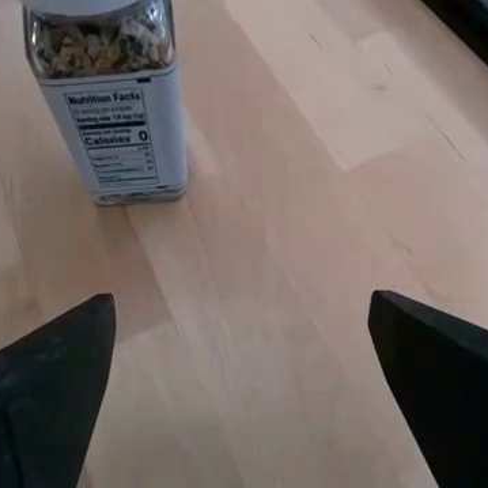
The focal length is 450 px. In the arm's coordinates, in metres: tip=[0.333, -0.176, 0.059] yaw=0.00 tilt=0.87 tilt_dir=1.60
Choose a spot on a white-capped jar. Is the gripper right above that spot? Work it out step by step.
White-capped jar: at (98, 40)
Where the gripper would land: (230, 376)
Error right in the picture ≈ -0.037 m
Error up in the picture ≈ 0.071 m
Picture right, in the arm's axes = (cos(yaw), sin(yaw)) = (cos(0.00), sin(0.00)) = (1.000, 0.000)
Picture up, in the arm's axes = (-sin(yaw), cos(yaw)) = (0.000, 1.000)
Move = error right * picture right + error up * picture up = -0.037 * (1.000, 0.000) + 0.071 * (0.000, 1.000) = (-0.037, 0.071) m
New position = tip + move = (0.333, -0.176) + (-0.037, 0.071) = (0.296, -0.105) m
Distance to move = sqrt((-0.037)^2 + 0.071^2) = 0.080 m
Lined up (within 0.02 m)? 0.080 >= 0.02, so no
